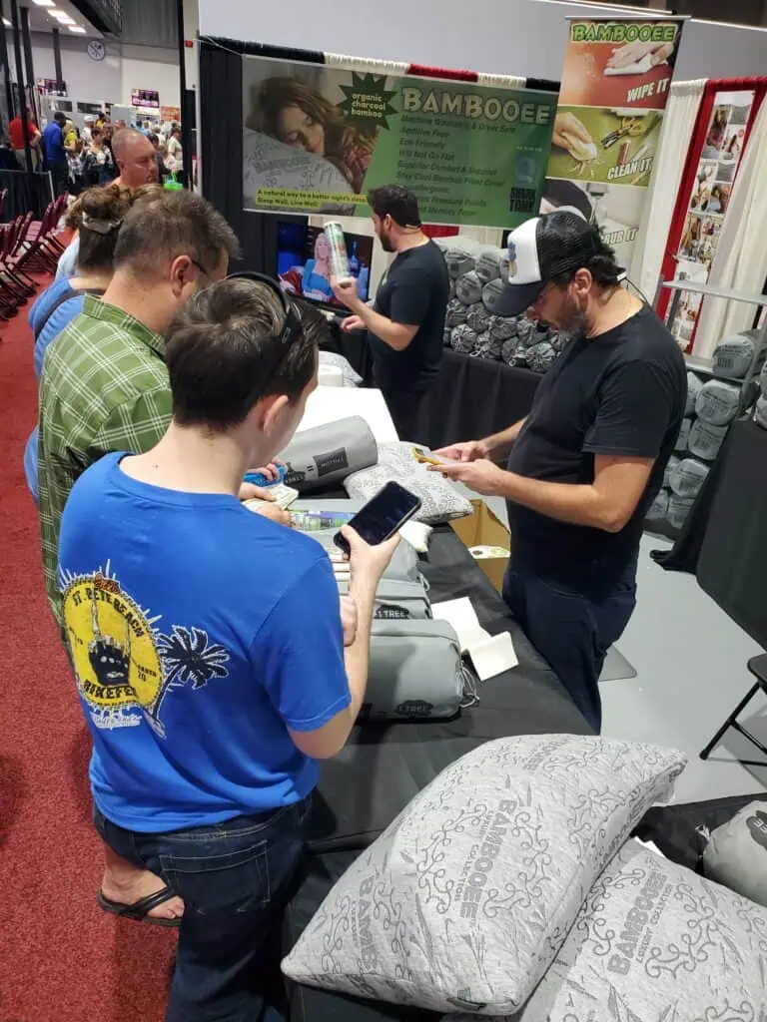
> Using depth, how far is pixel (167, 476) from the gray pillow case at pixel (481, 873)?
approx 70 cm
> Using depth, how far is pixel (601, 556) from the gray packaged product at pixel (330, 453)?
approx 84 cm
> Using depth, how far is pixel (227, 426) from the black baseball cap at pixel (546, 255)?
approx 89 cm
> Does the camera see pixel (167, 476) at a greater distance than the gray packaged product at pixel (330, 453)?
nope
